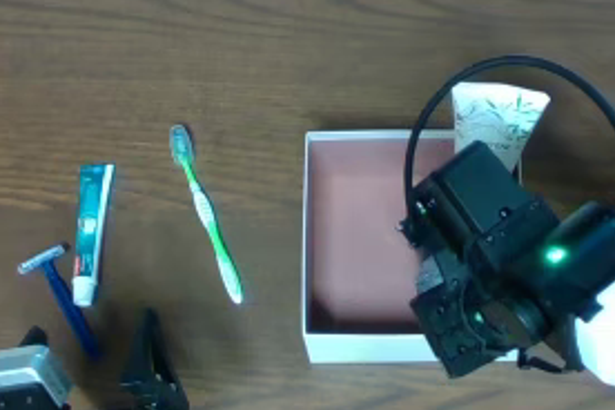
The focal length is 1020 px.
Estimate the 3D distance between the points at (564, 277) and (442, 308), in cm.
18.6
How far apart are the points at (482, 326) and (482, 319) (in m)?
0.009
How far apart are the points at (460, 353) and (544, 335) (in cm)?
16.0
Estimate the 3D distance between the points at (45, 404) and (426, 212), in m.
0.296
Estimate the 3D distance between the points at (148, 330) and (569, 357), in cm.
31.3
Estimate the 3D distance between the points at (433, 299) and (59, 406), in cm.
27.0
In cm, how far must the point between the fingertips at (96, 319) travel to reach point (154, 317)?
5.0
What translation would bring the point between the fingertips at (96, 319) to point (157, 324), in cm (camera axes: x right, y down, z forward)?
4.9, 0.2, -1.7
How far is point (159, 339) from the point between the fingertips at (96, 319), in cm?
5.6
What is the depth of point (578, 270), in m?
0.544
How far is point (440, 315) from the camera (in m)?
0.720
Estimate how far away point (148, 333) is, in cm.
72.8
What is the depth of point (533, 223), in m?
0.612
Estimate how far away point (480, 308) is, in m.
0.675
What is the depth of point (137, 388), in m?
0.695
